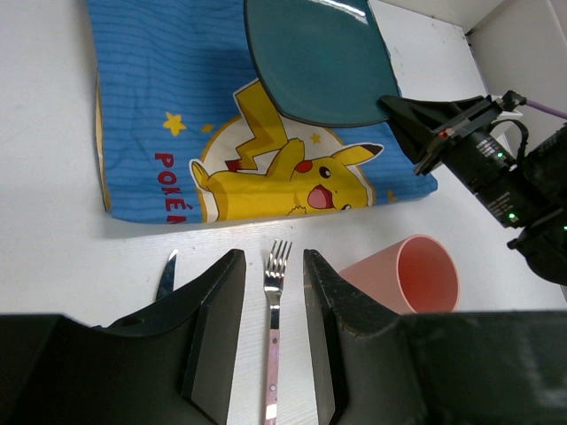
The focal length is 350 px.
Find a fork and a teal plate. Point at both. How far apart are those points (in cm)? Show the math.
Fork: pixel (276, 263), depth ~ 40.8 cm
Teal plate: pixel (320, 52), depth ~ 39.9 cm
Gap across the image ~ 25.0 cm
Depth gap = 40.8 - 39.9 = 0.9 cm
Total distance = sqrt(gap across the image**2 + depth gap**2) = sqrt(25.0**2 + 0.9**2) = 25.0 cm
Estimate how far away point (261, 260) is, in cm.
40.1
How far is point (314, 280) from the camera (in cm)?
10.5
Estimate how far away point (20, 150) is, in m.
0.322
